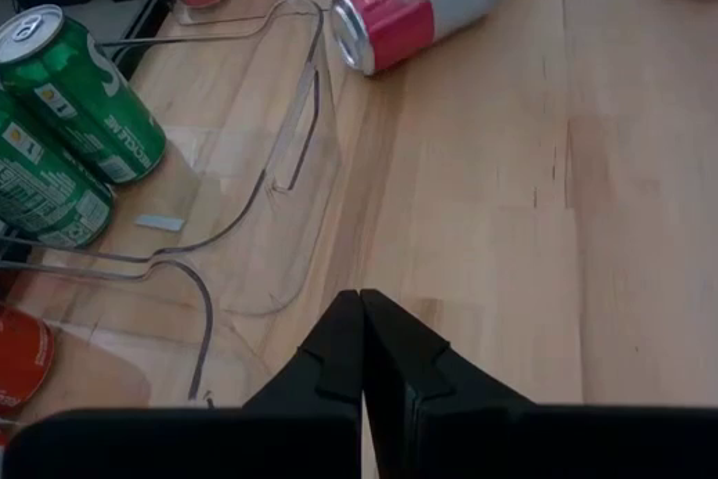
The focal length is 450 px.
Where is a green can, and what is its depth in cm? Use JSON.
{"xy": [57, 72], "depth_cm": 27.3}
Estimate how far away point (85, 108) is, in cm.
29.6
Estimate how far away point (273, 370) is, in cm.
25.9
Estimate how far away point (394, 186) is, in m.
0.301
